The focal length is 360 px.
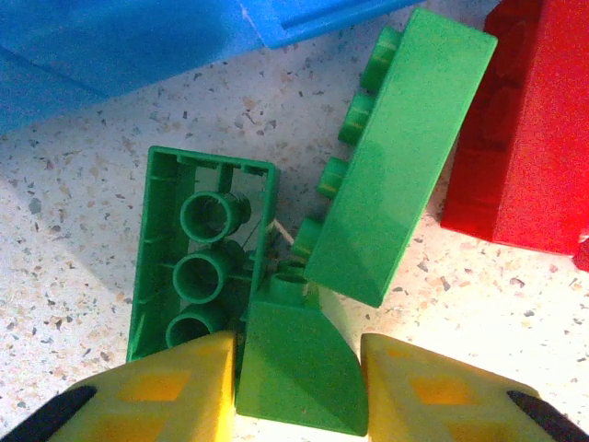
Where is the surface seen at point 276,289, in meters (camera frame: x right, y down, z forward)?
(-0.004, 0.017, 0.086)

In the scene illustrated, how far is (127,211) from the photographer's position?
0.11 metres

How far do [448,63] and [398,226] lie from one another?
0.04 metres

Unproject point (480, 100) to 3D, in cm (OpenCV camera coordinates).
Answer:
(5.0, -3.2, 9.5)

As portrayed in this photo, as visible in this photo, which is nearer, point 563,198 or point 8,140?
point 563,198

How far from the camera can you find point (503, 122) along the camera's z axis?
8.1cm

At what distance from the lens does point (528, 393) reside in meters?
0.06

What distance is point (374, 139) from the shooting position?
3.04 inches

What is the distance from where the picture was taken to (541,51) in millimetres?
74

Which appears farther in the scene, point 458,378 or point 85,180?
point 85,180

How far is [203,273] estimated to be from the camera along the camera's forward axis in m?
0.11

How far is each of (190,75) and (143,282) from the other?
0.06 meters

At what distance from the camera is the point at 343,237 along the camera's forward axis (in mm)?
79

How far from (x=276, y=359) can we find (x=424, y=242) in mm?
58

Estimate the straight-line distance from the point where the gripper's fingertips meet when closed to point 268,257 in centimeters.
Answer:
2.9

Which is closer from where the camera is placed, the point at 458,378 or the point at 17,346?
the point at 458,378

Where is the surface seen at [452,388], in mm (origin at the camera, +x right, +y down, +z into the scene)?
(31, 33, 70)

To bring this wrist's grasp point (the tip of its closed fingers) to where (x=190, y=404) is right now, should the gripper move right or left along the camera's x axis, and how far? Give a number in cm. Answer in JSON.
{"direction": "left", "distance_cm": 1.9}

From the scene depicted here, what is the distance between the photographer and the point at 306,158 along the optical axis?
0.11 metres

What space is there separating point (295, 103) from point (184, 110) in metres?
0.03

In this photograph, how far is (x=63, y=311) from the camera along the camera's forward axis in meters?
0.12

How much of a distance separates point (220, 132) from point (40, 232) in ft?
0.22

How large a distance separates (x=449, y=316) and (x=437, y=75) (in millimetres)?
73

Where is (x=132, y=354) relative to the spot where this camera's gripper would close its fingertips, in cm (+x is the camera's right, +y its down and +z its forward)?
(-4.7, 0.3, 0.6)

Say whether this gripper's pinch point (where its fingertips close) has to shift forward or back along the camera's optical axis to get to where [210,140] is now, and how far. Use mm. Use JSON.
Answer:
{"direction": "forward", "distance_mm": 17}
